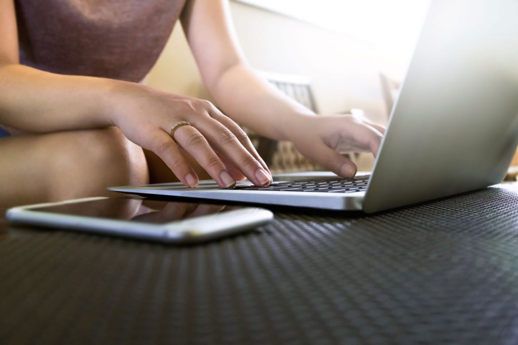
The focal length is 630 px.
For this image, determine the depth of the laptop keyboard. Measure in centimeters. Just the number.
44.5

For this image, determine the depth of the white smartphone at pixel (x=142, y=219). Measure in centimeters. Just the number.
33.1

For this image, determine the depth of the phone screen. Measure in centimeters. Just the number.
36.1

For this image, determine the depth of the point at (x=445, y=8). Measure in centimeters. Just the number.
36.5

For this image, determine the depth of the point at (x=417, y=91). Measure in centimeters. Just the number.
36.7

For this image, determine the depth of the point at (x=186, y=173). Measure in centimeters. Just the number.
45.5

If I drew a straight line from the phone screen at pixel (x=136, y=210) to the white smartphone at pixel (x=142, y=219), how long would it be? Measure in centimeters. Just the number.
3.1

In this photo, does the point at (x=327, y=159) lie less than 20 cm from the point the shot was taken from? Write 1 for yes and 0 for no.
0

